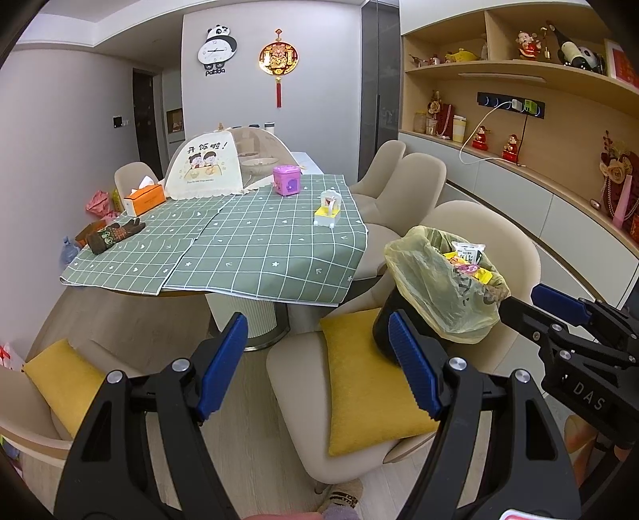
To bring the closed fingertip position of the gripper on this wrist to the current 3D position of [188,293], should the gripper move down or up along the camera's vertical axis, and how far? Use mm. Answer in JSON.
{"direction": "down", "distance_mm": 40}

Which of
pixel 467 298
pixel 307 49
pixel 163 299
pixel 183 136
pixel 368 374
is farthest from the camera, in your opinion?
pixel 183 136

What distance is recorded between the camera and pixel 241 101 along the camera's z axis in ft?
6.400

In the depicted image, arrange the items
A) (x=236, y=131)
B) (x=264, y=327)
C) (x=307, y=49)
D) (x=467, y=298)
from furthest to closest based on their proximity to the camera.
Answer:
(x=307, y=49), (x=264, y=327), (x=236, y=131), (x=467, y=298)

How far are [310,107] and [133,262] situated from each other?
2224 millimetres

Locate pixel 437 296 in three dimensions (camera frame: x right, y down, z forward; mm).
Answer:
(196, 66, 362)

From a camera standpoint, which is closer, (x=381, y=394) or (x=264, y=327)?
(x=381, y=394)

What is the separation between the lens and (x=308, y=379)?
604mm

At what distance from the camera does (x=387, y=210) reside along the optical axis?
1.329m

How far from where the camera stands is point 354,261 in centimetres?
57.8

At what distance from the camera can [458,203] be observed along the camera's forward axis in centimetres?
55.0

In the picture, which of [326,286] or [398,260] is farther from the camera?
[326,286]

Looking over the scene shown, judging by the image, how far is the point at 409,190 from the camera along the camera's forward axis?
1155 millimetres

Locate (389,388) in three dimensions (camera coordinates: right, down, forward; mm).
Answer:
(156, 286, 458)

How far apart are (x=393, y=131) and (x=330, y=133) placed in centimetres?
83.3

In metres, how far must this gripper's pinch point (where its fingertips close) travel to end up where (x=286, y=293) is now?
0.372

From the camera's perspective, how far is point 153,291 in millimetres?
407

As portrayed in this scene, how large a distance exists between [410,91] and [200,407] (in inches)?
74.75

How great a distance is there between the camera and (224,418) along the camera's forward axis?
0.838 metres

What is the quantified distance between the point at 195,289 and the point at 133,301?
1.426 metres

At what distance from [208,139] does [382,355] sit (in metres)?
0.997

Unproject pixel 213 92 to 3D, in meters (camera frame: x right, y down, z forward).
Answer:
(-1.002, -1.576, 1.830)

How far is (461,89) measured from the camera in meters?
1.097

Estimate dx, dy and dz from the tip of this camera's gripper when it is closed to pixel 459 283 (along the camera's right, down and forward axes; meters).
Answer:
(0.227, 0.009, 0.210)

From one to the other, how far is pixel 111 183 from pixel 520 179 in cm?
363.5

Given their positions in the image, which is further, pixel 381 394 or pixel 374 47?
pixel 374 47

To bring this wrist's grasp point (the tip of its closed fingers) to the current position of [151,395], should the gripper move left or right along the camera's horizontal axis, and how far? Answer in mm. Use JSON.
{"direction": "left", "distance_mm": 60}
